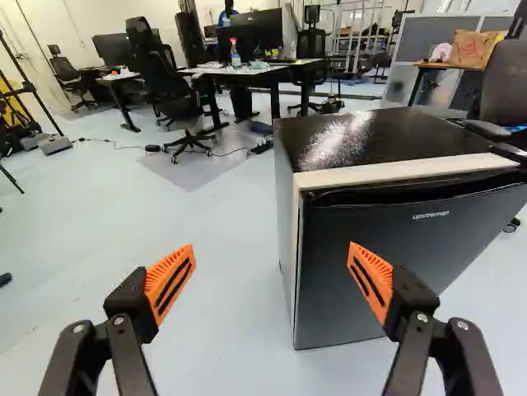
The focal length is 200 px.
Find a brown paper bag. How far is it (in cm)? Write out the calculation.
Position in the image: (469, 49)
Edges: (476, 68), (477, 30)
Size in the image = sqrt((477 - 476)**2 + (68 - 30)**2) = 38 px
Actual size ~ 35.0 cm
Distance = focal length * actual size / size in the image = 200 * 35.0 / 38 = 184.2 cm
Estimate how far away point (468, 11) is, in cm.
257.1
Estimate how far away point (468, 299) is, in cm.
91.9
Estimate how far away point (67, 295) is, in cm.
105.1
